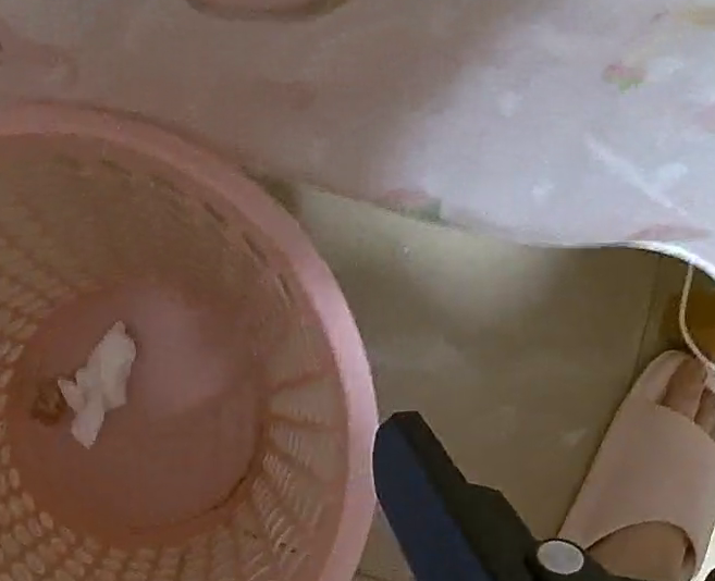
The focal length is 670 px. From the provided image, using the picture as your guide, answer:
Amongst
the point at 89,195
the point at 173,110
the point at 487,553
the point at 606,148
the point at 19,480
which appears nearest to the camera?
the point at 487,553

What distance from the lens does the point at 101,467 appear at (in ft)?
1.310

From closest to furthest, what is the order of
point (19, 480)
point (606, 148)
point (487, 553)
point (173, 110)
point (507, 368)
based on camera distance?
point (487, 553) → point (606, 148) → point (173, 110) → point (19, 480) → point (507, 368)

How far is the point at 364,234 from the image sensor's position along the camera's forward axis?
1.435ft

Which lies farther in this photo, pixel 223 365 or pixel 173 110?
pixel 223 365

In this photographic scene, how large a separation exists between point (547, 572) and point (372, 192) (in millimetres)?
149

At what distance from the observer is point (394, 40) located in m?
0.112

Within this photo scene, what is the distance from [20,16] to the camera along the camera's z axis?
12.2 centimetres

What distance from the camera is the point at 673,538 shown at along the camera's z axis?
375mm

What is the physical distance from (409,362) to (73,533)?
24.2 cm

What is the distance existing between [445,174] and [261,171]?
0.241 feet

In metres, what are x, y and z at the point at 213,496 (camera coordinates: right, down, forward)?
(-0.087, 0.134, 0.410)

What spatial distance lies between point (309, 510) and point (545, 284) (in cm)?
26.0

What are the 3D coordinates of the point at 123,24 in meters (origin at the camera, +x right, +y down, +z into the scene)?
(-0.045, -0.054, 0.122)

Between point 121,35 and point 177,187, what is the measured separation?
11.3 cm

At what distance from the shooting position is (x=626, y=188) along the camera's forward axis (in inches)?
6.05

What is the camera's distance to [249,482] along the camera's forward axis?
1.322 ft

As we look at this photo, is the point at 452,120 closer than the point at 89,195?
Yes

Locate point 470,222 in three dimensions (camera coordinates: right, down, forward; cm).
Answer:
(3.6, -2.1, 20.9)

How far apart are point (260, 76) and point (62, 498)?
13.89 inches

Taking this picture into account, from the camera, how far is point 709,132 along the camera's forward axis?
117 millimetres

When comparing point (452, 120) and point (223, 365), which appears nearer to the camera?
point (452, 120)

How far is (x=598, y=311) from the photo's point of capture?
1.491ft
